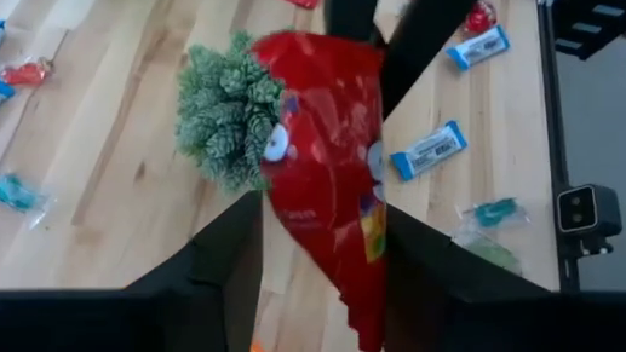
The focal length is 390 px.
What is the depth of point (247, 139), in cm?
31.5
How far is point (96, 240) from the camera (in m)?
0.377
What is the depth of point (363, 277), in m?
0.074
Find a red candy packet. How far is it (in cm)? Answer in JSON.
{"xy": [322, 165], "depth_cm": 6.9}
